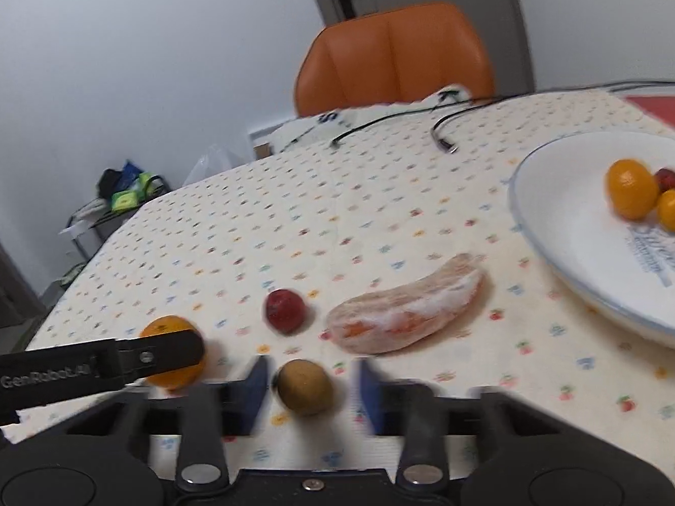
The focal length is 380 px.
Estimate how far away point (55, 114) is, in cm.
159.6
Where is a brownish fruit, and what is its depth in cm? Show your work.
Location: (303, 382)
Edge pixels: (294, 360), (314, 414)
Size in pixels = √((314 − 294)² + (414 − 360)²) = 58 px
Physical size ≈ 2.5 cm
Distance from the camera = focal length × physical size / size in pixels = 380 × 2.5 / 58 = 16.4 cm
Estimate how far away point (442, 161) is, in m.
0.326
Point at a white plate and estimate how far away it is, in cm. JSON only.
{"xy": [627, 268], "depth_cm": 15.2}
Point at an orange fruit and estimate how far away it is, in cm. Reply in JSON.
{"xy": [632, 190], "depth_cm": 15.8}
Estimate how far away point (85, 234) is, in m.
1.936
